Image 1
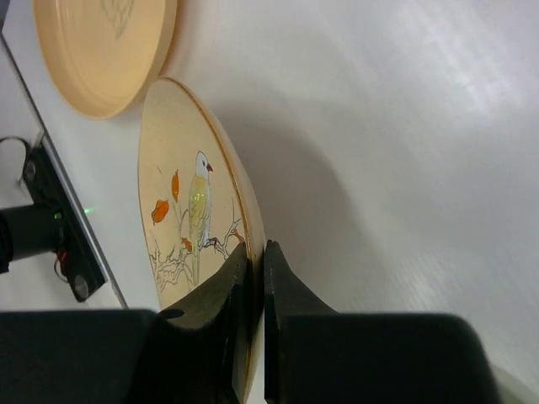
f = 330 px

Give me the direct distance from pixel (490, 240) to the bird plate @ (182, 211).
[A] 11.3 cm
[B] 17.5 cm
B
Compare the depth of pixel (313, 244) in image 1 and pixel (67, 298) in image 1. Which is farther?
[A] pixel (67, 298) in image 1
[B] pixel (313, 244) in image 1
A
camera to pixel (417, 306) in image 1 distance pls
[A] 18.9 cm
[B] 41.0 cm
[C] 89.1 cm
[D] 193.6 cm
A
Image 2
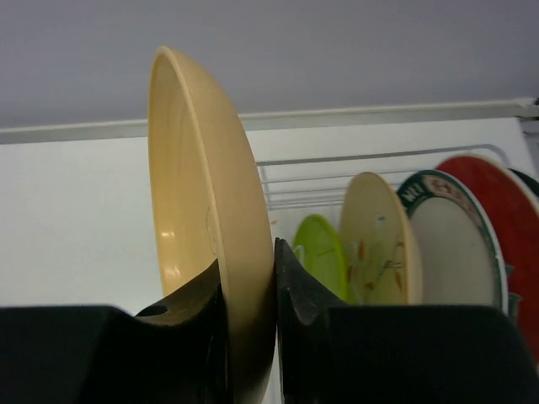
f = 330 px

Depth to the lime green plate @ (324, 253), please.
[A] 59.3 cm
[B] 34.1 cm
B
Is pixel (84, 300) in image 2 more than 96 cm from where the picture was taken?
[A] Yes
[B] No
B
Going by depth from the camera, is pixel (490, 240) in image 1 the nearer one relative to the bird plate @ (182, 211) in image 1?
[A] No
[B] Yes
B
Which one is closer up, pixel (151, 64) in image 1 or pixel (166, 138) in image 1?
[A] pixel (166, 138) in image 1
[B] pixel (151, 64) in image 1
A
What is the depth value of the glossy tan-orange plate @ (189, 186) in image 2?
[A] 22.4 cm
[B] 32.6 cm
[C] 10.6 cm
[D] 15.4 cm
A
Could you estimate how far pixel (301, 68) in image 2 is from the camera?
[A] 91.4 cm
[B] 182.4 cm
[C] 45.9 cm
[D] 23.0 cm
C
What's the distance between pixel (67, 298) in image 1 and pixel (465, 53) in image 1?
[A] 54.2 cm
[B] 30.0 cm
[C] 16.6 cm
A
